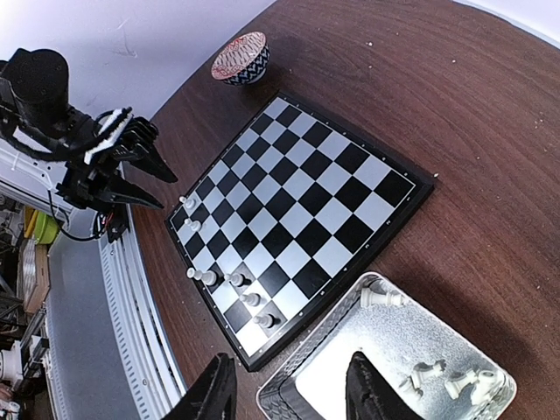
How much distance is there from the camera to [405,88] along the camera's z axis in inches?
13.59

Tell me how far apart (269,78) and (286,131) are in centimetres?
15.9

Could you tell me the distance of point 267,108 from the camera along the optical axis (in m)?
0.433

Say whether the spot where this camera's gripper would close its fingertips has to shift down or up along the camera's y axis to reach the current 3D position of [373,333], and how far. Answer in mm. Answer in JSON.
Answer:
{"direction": "down", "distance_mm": 67}

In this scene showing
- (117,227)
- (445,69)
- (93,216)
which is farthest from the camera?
(93,216)

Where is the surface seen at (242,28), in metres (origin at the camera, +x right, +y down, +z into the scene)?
(-0.102, -0.437, 0.629)

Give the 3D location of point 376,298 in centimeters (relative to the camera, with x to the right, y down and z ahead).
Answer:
(8.6, 8.5, 26.0)

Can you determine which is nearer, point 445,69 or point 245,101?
point 445,69

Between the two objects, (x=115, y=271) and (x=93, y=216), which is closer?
(x=115, y=271)

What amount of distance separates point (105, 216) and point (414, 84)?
0.647m

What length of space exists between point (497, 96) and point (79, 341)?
85.8 centimetres

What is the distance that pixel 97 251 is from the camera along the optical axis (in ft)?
1.864

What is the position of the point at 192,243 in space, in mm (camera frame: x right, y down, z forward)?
(-129, 51, 404)

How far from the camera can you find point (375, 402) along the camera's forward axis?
0.061 meters

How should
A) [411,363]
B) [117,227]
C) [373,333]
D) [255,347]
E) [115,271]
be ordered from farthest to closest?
[117,227] → [115,271] → [255,347] → [373,333] → [411,363]

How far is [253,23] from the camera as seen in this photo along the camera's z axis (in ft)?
2.003

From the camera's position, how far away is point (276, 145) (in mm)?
393

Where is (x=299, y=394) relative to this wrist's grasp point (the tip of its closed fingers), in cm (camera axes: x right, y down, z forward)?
(1.4, 14.0, 17.7)

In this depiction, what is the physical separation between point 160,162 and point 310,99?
0.232 metres

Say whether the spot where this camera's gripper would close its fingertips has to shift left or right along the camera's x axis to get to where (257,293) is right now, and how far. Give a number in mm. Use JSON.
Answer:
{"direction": "left", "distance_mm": 32}

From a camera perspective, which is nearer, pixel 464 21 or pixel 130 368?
pixel 464 21

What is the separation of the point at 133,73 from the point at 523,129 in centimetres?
77.1

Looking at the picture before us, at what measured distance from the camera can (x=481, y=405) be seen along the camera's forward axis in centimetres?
18.2

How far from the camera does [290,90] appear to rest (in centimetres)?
44.7

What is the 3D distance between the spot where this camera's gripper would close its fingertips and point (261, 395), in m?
0.202

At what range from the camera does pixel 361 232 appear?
29.3 cm

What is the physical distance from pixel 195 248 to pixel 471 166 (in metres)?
0.359
